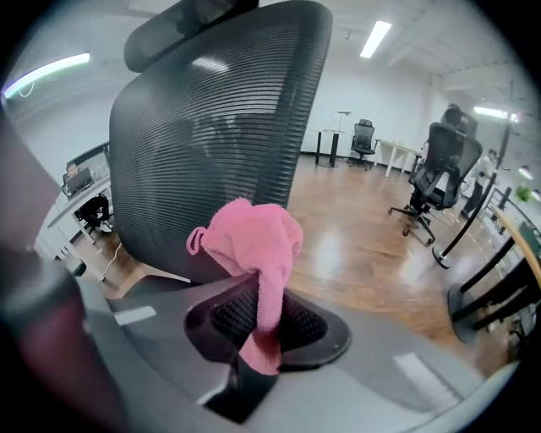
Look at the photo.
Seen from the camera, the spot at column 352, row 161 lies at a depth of 2940 mm.
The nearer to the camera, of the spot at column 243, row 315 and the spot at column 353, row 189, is the spot at column 243, row 315.
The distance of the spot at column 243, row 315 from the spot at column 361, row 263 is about 1077 mm.
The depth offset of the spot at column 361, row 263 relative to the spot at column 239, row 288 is 745 mm.
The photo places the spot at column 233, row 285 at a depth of 71 mm.
